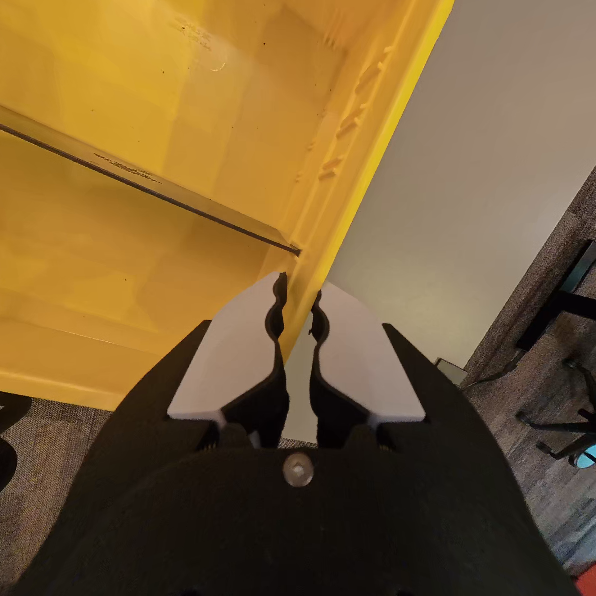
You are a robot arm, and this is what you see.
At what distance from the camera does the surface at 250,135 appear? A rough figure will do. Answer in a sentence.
The z-distance from the camera to the surface at 250,135 is 0.17 metres.

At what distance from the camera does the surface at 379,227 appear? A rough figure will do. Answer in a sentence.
The z-distance from the camera to the surface at 379,227 is 0.21 metres.

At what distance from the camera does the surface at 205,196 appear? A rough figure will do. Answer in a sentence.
The z-distance from the camera to the surface at 205,196 is 0.18 metres.

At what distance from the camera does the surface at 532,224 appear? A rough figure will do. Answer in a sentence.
The z-distance from the camera to the surface at 532,224 is 0.24 metres.

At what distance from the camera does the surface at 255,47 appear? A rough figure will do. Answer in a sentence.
The z-distance from the camera to the surface at 255,47 is 0.16 metres.

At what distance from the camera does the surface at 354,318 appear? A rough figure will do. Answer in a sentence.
The z-distance from the camera to the surface at 354,318 is 0.10 metres.

